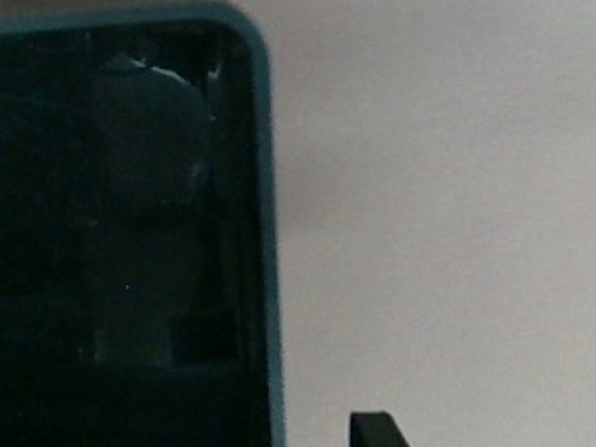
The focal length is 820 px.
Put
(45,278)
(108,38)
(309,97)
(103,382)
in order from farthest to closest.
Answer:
(103,382) > (45,278) > (309,97) > (108,38)

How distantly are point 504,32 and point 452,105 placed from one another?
0.031m

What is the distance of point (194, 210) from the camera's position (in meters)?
0.305

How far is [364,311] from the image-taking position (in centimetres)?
33.5

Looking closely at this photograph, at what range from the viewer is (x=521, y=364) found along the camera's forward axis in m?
0.352

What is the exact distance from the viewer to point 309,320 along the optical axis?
335 mm

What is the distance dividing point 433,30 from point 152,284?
0.463 feet

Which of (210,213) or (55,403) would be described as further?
(55,403)

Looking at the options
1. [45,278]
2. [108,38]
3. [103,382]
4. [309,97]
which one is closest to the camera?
[108,38]

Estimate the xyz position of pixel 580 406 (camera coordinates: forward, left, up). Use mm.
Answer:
(364, -113, -73)

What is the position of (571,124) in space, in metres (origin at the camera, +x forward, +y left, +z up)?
(0.305, -0.096, 0.036)

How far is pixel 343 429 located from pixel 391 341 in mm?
48

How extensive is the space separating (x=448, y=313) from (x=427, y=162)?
0.066 metres

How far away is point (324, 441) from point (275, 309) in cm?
16.9

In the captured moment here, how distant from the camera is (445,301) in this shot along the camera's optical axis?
33.5 cm

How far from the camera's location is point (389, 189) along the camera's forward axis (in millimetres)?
311

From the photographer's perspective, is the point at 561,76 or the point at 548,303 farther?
the point at 548,303

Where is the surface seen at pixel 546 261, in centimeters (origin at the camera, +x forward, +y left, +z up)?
(33.1, -9.3, -1.3)

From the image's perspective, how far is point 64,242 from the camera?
305 mm

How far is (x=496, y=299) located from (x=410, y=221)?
49 mm

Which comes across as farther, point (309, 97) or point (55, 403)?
point (55, 403)

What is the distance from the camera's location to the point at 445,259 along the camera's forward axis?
32.7cm

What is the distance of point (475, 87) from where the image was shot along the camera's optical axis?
295 mm
